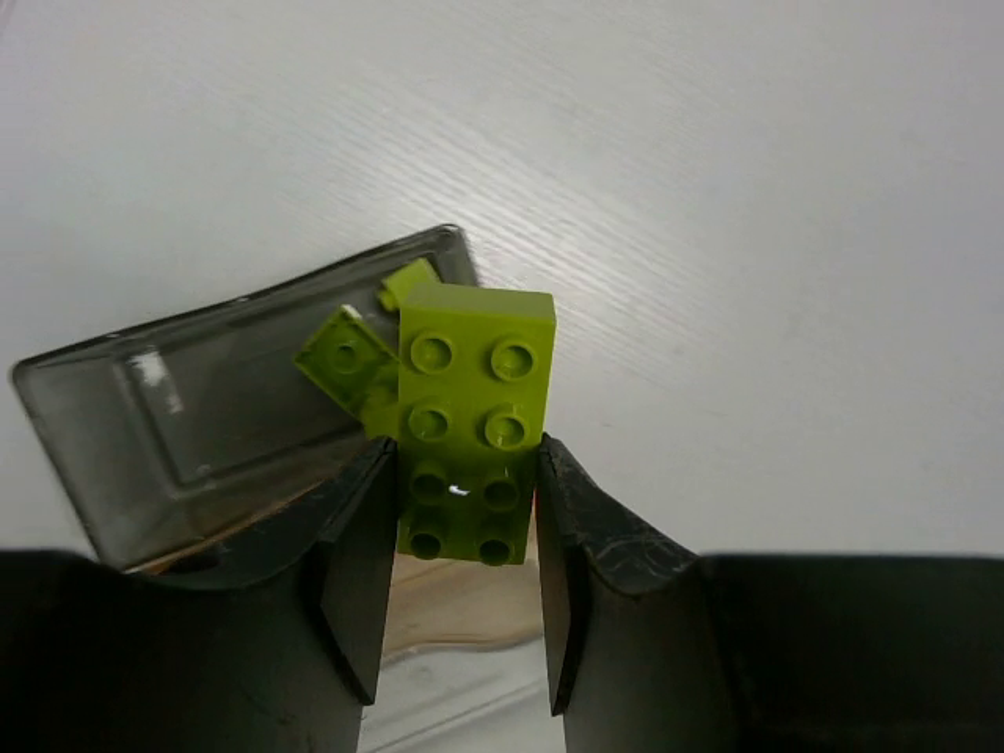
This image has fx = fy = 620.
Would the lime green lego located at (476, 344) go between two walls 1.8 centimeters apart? no
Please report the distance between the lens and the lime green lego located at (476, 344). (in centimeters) Maybe 12 centimeters.
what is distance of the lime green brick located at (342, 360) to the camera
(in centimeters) Somewhere near 26 centimeters.
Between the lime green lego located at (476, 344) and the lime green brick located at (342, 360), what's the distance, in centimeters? My estimate is 15 centimeters.
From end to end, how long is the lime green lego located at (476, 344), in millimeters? 62 millimeters end to end.
